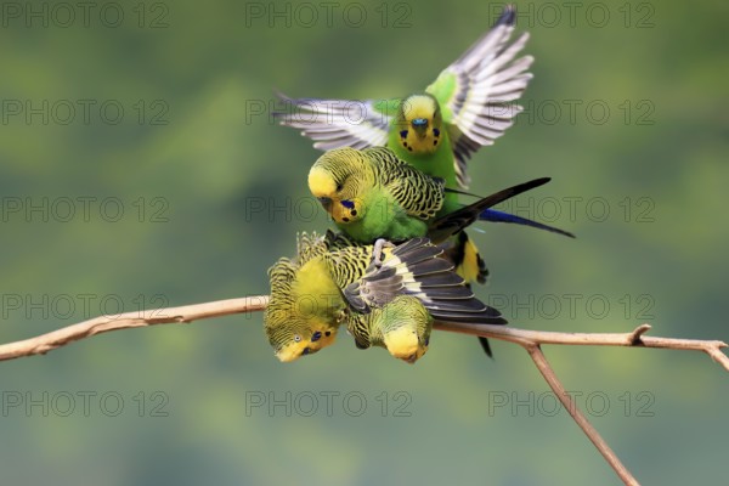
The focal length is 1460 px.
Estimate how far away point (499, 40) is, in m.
0.99
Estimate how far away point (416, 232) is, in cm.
90.5
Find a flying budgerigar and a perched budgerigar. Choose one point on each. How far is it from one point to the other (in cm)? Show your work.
Flying budgerigar: at (434, 120), depth: about 92.2 cm
Perched budgerigar: at (389, 196), depth: about 88.8 cm
Difference across the image: about 5.7 cm
Depth difference = 92.2 - 88.8 = 3.4 cm
Distance = sqrt(difference across the image^2 + depth difference^2) = sqrt(5.7^2 + 3.4^2) = 6.6 cm
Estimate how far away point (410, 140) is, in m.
0.93
